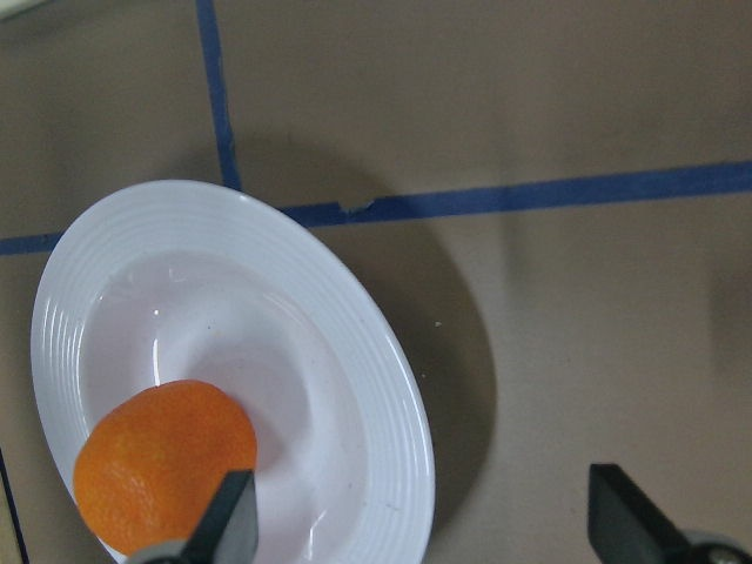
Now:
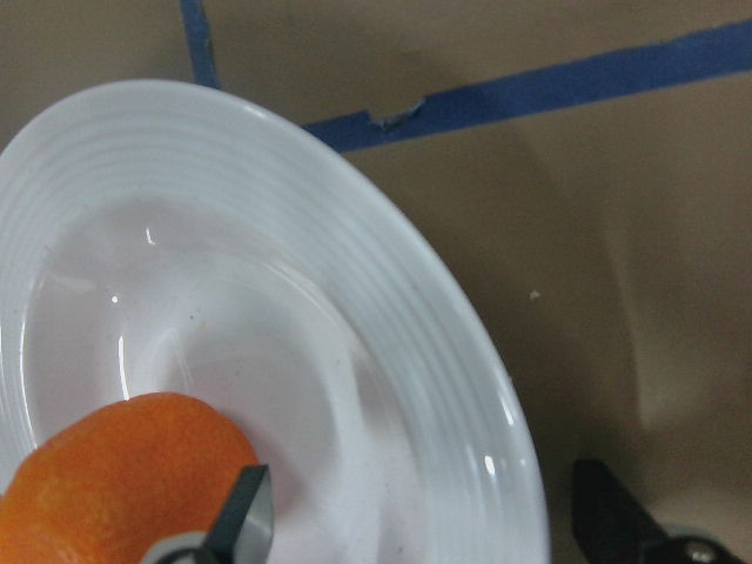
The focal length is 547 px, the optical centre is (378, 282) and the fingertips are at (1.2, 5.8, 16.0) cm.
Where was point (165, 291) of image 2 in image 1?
[189, 309]
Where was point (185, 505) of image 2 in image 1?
[211, 452]
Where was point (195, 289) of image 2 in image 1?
[212, 308]
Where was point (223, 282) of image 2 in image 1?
[233, 305]
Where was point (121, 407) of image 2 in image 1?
[164, 388]
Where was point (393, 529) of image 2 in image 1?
[346, 475]
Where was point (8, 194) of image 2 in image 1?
[82, 240]
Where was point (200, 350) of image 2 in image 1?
[214, 351]
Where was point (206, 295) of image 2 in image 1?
[219, 312]
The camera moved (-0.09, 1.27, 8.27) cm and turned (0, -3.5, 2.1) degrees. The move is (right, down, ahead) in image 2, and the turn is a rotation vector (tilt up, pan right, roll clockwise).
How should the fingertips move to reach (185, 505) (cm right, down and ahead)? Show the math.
Same point in image 1: (211, 452)
Lens distortion: small
With the camera's turn undone = (211, 452) rotated by (0, 3.5, -2.1) degrees = (253, 455)
Disparity in x = 253 - 185 = 68 px
Pixels from centre = 253 - 378 = -125 px
Depth = (focal length · move right - pixels from centre · move ahead) / disparity = (547 · (-0.09) - (-125) · 8.27) / 68 = (-49.23 - (-1033.75)) / 68 = 984.52 / 68 = 14.5 cm
Right of the camera = (x - centre x) · depth / focal length = (185 - 378) · 14.5 / 547 = -5.1 cm
Down from the camera = (y - centre y) · depth / focal length = (505 - 282) · 14.5 / 547 = 5.9 cm
Offset = (right, down, depth) - fingertips = (-5.1, 5.9, 14.5) - (1.2, 5.8, 16.0) = (-6.3, 0.1, -1.5) cm
If I closed now, would that point be between the fingertips? no
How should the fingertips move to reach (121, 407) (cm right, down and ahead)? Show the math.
Same point in image 1: (164, 388)
Lens distortion: small
With the camera's turn undone = (164, 388) rotated by (0, 3.5, -2.1) degrees = (206, 393)
Disparity in x = 206 - 121 = 85 px
Pixels from centre = 206 - 378 = -172 px
Depth = (focal length · move right - pixels from centre · move ahead) / disparity = (547 · (-0.09) - (-172) · 8.27) / 85 = (-49.23 - (-1422.44)) / 85 = 1373.21 / 85 = 16.2 cm
Right of the camera = (x - centre x) · depth / focal length = (121 - 378) · 16.2 / 547 = -7.6 cm
Down from the camera = (y - centre y) · depth / focal length = (407 - 282) · 16.2 / 547 = 3.7 cm
Offset = (right, down, depth) - fingertips = (-7.6, 3.7, 16.2) - (1.2, 5.8, 16.0) = (-8.8, -2.1, 0.2) cm
If I closed now, would that point be between the fingertips? no
